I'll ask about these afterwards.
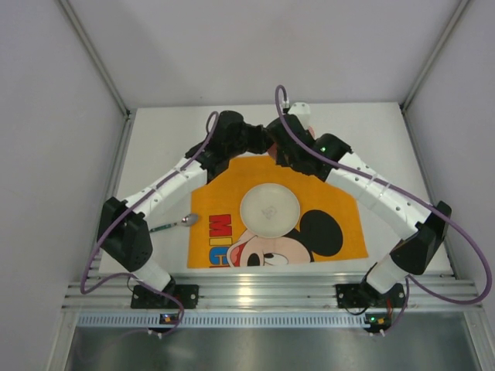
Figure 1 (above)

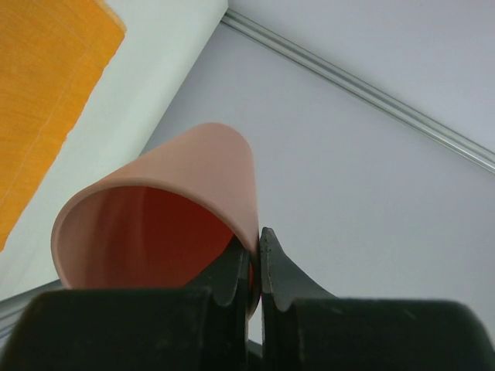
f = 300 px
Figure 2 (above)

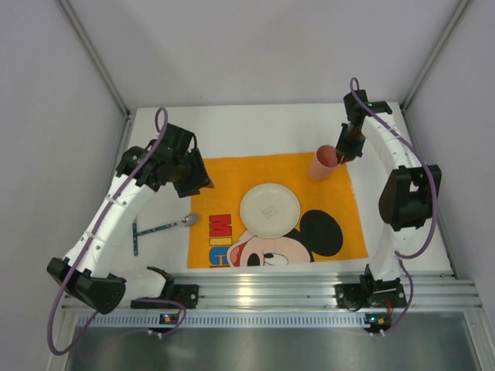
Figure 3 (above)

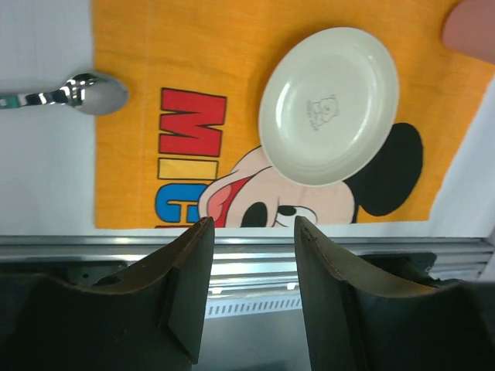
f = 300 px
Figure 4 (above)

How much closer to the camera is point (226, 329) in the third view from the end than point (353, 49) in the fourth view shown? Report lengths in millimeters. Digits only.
310

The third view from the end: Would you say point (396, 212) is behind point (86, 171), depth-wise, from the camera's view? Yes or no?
Yes

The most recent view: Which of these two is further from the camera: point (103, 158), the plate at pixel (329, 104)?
plate at pixel (329, 104)

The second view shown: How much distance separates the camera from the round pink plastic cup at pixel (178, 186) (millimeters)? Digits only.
101

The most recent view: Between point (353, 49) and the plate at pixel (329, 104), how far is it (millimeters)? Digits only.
71

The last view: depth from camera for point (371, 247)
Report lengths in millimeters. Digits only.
564

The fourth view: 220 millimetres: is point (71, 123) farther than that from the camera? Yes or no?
Yes

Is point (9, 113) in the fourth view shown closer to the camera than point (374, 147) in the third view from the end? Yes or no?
Yes

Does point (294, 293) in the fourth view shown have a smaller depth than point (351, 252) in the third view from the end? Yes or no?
Yes

